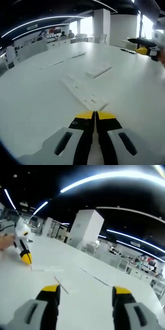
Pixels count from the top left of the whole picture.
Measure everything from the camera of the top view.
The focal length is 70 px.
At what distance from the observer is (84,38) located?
2.471 metres

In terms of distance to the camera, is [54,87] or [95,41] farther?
[95,41]

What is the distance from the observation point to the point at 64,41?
2104mm

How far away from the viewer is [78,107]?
15.0 centimetres

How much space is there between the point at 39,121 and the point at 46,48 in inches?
39.67

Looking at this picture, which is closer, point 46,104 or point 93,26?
point 46,104

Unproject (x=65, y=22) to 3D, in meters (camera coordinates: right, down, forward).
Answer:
(-1.729, -4.945, 4.472)

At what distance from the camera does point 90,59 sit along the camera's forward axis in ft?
1.215

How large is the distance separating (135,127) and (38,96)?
24.7cm

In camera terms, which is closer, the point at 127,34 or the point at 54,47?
the point at 54,47

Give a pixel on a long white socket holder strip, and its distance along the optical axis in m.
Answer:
(83, 92), 0.182 m

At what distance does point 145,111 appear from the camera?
106 millimetres

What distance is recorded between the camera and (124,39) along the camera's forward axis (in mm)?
3390

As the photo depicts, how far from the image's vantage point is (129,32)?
2923 millimetres

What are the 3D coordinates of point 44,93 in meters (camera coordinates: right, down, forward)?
(-0.112, 0.031, 0.193)

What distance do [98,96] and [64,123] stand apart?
9.8 centimetres

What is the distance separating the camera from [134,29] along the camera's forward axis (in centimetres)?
258.7

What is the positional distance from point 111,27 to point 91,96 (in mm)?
5229

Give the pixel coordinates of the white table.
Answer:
[33,103]
